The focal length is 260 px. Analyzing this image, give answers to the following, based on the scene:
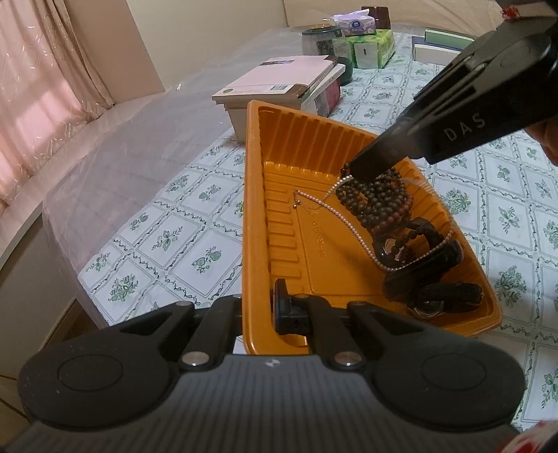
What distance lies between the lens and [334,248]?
23.5 cm

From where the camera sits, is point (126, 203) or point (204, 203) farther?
point (126, 203)

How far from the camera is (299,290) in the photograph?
7.54 inches

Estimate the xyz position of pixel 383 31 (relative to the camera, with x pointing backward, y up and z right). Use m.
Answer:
(-0.675, 0.673, 0.389)

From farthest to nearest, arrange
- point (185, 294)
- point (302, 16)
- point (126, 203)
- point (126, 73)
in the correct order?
point (302, 16) → point (126, 73) → point (126, 203) → point (185, 294)

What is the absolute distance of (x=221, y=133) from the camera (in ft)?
1.770

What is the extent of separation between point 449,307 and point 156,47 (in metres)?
1.339

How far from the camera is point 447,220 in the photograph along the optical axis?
0.212 m

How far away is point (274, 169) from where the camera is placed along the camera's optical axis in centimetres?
29.4

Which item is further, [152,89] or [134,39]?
[152,89]

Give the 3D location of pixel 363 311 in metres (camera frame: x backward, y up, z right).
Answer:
(-0.087, -0.033, 0.033)

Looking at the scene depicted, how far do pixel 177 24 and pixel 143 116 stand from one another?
0.586 metres

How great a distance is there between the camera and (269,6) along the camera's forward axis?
1.372 metres

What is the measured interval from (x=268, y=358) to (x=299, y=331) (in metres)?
0.041

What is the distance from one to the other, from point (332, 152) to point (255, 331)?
0.255 m

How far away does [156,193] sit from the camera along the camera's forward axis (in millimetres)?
445

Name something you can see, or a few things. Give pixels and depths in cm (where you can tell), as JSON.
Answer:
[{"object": "tabletop", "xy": [174, 237], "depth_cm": 35.1}, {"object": "thin necklace", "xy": [361, 242]}, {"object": "ribbed orange tray", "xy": [314, 146], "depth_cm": 29.7}]

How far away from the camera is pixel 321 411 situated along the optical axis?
0.042 meters
